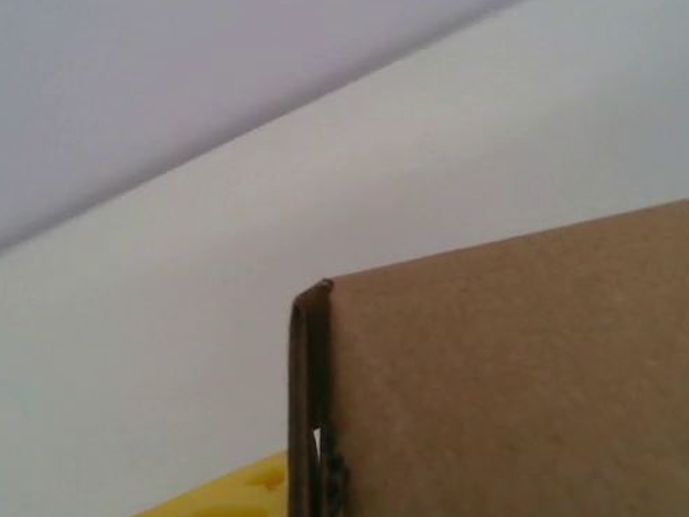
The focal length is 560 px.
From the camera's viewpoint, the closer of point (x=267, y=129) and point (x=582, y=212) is point (x=582, y=212).
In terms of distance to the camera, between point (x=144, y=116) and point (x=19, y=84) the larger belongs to point (x=144, y=116).
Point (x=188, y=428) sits 32.2 centimeters from the camera.
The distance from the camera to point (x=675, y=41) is 41.1 centimeters.
